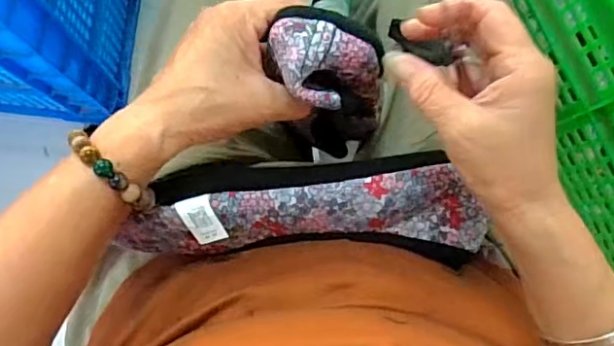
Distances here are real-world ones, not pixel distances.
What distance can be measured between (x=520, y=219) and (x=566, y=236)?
0.089ft

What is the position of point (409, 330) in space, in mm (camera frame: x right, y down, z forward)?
(53, 81, 294)

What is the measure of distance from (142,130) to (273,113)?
0.07 m

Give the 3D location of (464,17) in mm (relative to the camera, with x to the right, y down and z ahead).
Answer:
(82, -81, 298)

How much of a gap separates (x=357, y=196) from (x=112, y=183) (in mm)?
148

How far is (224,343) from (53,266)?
0.320 ft

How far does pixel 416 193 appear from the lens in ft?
1.20

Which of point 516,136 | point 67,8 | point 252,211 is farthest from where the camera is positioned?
point 67,8

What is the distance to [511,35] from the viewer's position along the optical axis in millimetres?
284

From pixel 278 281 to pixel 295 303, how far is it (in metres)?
0.03

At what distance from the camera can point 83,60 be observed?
0.71m

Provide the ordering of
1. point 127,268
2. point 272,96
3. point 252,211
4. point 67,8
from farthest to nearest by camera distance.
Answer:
point 67,8
point 127,268
point 252,211
point 272,96

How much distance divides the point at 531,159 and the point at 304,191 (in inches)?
5.24

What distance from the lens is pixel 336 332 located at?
0.924 ft

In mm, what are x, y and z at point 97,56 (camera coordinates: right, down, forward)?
(-274, -152, 750)

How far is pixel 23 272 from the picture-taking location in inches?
11.27

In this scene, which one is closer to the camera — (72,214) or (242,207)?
(72,214)

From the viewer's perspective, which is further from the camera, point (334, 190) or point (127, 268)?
point (127, 268)

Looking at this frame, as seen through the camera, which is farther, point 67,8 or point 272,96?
point 67,8

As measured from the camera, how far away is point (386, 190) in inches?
14.24

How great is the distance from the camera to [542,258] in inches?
11.63

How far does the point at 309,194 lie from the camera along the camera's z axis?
1.164ft

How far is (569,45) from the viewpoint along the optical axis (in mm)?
452
